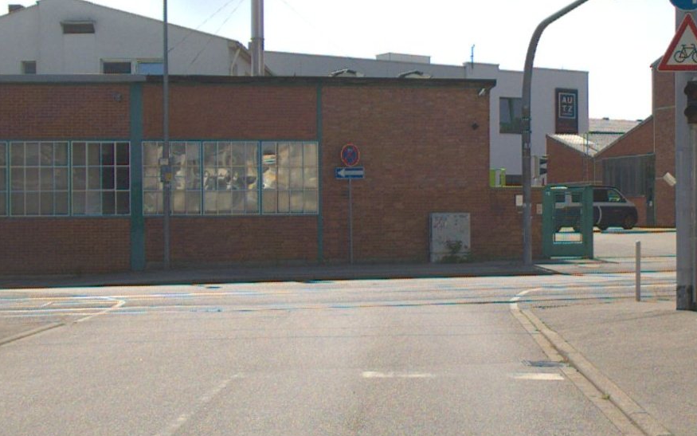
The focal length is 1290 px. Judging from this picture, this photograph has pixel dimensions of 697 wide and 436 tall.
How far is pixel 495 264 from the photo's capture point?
3596cm

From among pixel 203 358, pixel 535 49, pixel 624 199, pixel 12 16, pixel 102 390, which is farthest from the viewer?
pixel 624 199

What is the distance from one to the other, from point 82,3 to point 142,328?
36.7 metres

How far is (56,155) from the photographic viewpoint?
36.1 m

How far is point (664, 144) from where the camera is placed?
5806cm

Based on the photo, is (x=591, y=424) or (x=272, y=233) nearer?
(x=591, y=424)

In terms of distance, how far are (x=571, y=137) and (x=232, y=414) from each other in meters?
62.5

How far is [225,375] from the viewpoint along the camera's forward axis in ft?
39.5

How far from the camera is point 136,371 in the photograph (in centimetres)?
1261

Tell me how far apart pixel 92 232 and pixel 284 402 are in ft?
87.1

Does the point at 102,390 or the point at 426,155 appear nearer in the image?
the point at 102,390

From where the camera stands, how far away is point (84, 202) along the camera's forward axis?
3621 cm

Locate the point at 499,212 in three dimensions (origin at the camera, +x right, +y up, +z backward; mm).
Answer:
(4453, 163, -37553)

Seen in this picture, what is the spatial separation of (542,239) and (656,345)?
80.7 feet

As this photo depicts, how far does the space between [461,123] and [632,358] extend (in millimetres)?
25169

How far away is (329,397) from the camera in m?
10.5

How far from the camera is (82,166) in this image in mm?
36174

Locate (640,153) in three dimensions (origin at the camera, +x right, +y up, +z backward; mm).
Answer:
(13894, 2915, -60306)

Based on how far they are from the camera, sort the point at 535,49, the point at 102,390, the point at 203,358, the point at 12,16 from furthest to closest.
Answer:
the point at 12,16 > the point at 535,49 > the point at 203,358 > the point at 102,390

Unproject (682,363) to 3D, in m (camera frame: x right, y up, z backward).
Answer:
(3.15, -1.31, -11.96)

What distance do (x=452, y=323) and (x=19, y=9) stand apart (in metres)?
42.9

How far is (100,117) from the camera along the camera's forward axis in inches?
1412

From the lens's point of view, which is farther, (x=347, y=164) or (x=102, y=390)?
(x=347, y=164)
